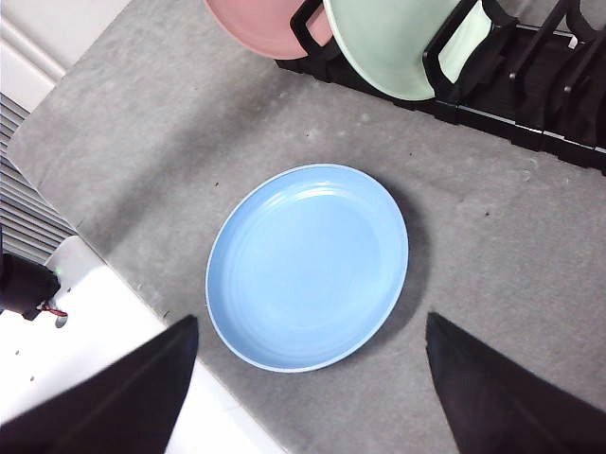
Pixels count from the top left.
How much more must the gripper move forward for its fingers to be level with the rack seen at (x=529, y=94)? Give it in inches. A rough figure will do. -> approx. 11 inches
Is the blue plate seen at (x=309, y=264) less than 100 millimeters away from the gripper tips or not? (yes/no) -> no
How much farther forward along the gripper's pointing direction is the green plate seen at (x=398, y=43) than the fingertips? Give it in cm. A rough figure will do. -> approx. 32 centimeters
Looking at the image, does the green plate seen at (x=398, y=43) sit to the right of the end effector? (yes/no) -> yes
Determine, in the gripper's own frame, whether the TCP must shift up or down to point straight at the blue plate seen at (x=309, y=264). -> down
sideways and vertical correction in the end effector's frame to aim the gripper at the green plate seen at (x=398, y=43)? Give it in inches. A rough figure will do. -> 3 inches to the right; 3 inches up
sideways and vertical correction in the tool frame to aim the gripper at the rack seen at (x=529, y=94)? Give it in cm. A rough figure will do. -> 18 centimeters to the right; 4 centimeters up
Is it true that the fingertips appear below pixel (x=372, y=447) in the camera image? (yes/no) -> no
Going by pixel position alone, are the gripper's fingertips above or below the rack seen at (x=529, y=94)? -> below
